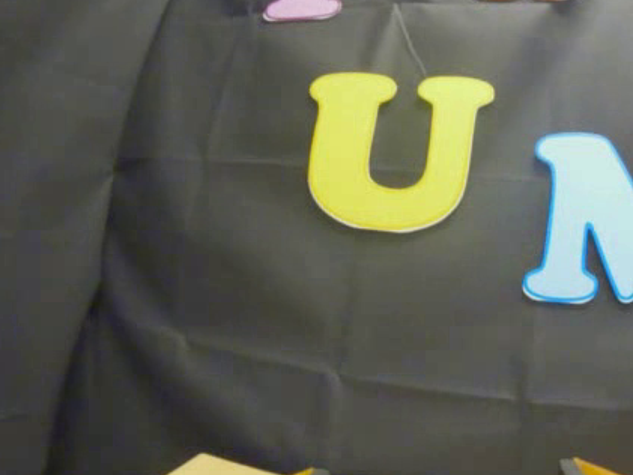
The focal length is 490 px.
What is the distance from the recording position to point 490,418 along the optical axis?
778mm

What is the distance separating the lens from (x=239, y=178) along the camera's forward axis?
40.96 inches

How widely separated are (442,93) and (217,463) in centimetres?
93.8

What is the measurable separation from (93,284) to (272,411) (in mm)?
558

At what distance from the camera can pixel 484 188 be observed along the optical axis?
2.851 feet

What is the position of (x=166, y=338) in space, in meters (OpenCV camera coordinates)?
(-0.346, 0.246, 1.020)

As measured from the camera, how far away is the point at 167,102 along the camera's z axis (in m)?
1.16

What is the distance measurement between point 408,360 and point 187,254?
0.54 meters

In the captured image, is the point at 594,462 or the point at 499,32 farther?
the point at 499,32

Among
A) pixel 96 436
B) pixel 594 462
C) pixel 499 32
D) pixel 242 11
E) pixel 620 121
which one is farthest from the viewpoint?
pixel 242 11

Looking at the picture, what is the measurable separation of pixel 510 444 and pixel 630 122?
747 millimetres

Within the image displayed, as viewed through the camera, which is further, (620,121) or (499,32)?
(499,32)

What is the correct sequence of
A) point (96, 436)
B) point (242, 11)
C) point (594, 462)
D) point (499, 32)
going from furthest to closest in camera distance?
point (242, 11) > point (96, 436) > point (499, 32) > point (594, 462)

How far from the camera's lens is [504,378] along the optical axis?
30.90 inches

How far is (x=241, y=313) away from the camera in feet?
3.20

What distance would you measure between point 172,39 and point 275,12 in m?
0.31

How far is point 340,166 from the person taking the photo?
0.97 m

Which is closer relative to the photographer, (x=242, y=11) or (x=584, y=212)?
(x=584, y=212)

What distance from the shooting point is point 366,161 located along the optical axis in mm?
960

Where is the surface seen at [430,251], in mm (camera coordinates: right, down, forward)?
(213, 30, 881)

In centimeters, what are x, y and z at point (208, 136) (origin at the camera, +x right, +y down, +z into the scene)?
(-26.3, -26.4, 109.2)

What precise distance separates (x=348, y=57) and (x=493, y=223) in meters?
0.54

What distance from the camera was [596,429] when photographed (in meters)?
0.69
